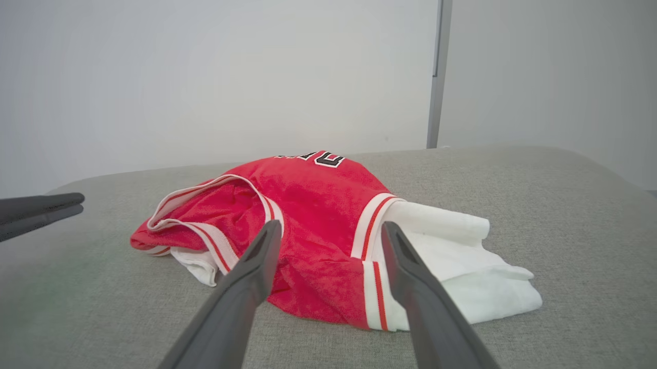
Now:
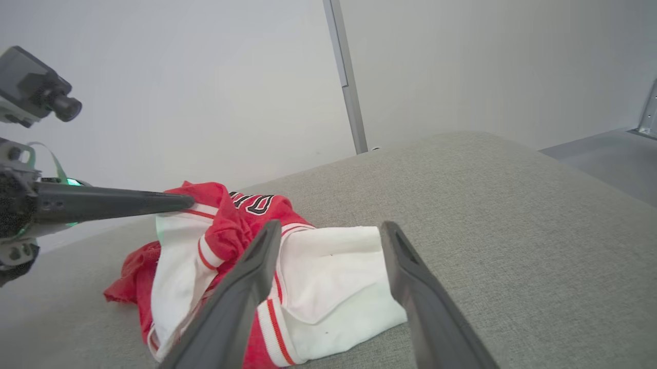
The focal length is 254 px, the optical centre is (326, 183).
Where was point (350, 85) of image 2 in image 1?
[439, 76]
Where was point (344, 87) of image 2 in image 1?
[433, 77]
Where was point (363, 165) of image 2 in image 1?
[447, 159]
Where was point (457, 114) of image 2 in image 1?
[545, 130]
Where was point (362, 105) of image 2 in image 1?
[446, 98]
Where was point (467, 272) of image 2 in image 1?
[569, 289]
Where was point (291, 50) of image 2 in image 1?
[391, 27]
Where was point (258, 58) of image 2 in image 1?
[356, 29]
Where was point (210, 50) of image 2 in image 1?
[311, 13]
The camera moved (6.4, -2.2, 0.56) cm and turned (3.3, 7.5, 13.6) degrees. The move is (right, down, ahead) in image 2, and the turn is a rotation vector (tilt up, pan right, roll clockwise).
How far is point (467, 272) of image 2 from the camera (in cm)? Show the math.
In image 1: (569, 289)
Lens distortion: too large to triangulate
Estimated depth ≈ 20.1 cm
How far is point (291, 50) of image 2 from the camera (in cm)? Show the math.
In image 1: (391, 27)
Lens distortion: small
Corrected for the turn = (391, 27) rotated by (-3.3, -7.5, -13.6) degrees = (321, 42)
Disparity in x = 321 - 291 = 30 px
Pixels from centre = 321 - 326 = -5 px
Depth = (focal length × move right - pixels from centre × move ahead) / disparity = (254 × 6.4 - (-5) × 0.56) / 30 = (1625.6 - (-2.8)) / 30 = 1628.4 / 30 = 54.3 cm
